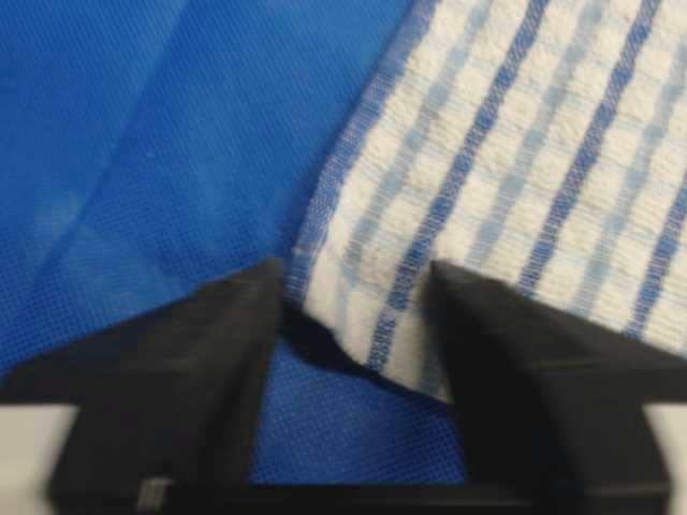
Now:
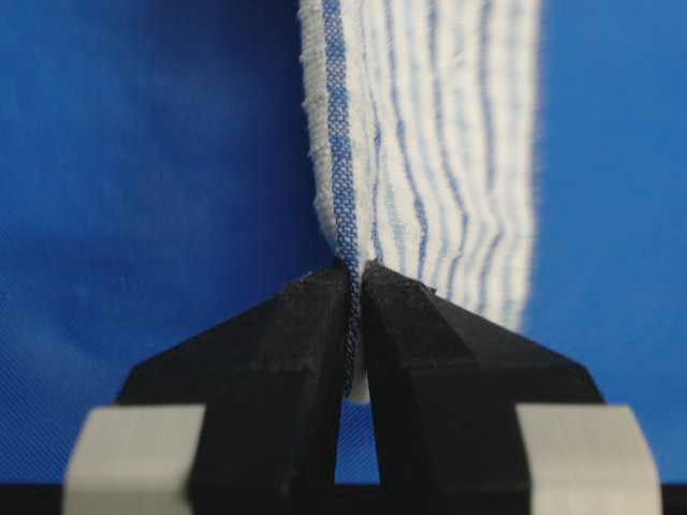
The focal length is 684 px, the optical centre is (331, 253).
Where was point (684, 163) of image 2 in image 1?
out of view
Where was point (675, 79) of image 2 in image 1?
out of view
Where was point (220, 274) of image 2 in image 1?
out of view
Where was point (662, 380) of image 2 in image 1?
out of view
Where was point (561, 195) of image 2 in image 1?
out of view
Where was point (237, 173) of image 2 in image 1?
out of view
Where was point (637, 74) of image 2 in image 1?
out of view
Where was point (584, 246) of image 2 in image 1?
out of view
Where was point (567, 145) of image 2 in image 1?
out of view
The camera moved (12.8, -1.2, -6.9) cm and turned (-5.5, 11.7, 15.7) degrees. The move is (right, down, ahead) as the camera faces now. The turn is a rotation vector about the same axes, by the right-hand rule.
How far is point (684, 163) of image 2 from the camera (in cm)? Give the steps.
Same point in image 1: out of view, so can't triangulate
Depth by eye ~ 28.8 cm
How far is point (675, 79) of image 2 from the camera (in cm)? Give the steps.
Same point in image 1: out of view, so can't triangulate
Depth by eye ~ 29.2 cm
